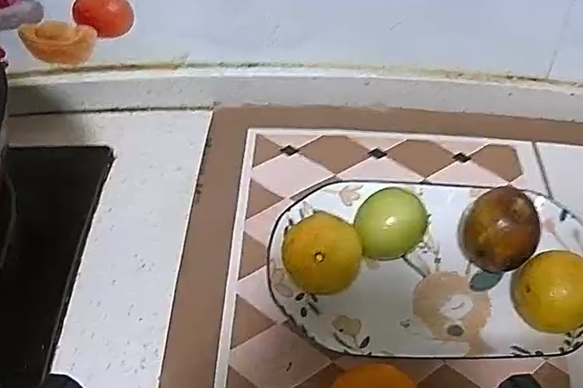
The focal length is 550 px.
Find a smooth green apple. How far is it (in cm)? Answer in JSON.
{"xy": [391, 223], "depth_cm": 39.7}
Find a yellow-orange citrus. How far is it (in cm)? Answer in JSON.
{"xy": [321, 254], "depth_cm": 37.1}
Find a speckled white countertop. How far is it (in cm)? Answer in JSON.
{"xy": [122, 262], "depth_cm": 44.3}
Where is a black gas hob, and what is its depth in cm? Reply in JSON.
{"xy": [51, 243], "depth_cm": 45.0}
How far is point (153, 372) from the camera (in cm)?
38.5
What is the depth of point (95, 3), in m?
0.465
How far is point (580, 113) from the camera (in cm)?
52.4
